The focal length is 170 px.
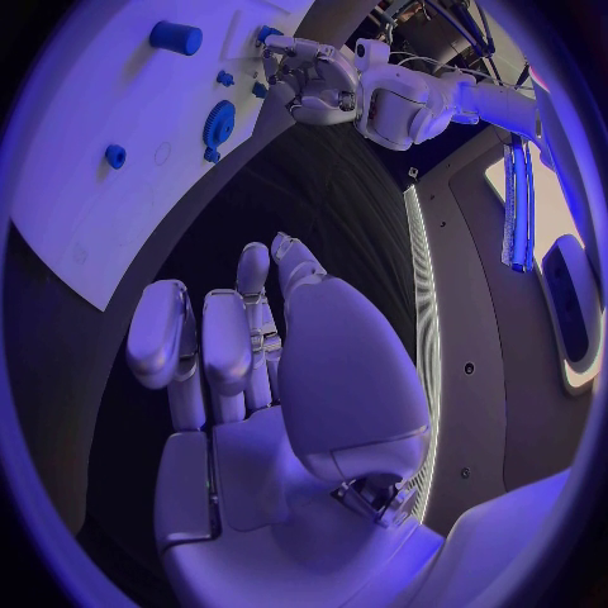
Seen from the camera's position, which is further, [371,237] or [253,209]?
[371,237]

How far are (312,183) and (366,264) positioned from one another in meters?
0.551

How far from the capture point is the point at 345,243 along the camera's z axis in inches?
39.19

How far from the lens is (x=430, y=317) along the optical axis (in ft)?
4.366

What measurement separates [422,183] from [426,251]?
1477mm

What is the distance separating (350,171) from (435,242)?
4.151 ft

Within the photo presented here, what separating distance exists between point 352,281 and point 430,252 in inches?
58.18

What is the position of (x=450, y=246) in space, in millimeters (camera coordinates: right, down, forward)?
(1678, -513, 1417)

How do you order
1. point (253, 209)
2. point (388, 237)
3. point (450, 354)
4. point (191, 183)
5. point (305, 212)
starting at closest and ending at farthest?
point (191, 183), point (253, 209), point (305, 212), point (450, 354), point (388, 237)

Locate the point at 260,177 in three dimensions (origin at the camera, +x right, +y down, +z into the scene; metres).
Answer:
(-0.180, -0.469, 0.702)

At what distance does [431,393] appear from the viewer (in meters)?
1.028

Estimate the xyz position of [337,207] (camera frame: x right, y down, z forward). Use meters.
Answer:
(0.255, -0.515, 1.048)

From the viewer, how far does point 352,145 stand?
1.665 m

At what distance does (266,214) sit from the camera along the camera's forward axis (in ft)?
2.233

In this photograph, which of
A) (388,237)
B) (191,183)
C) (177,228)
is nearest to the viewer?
(191,183)

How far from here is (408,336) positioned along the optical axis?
49.17 inches

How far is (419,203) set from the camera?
2.133m

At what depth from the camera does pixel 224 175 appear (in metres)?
0.353

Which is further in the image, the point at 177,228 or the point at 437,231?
the point at 437,231

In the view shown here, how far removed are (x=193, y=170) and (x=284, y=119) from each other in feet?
1.521

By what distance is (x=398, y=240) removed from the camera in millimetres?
1607

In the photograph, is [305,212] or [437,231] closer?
[305,212]

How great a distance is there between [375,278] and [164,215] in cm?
117.9
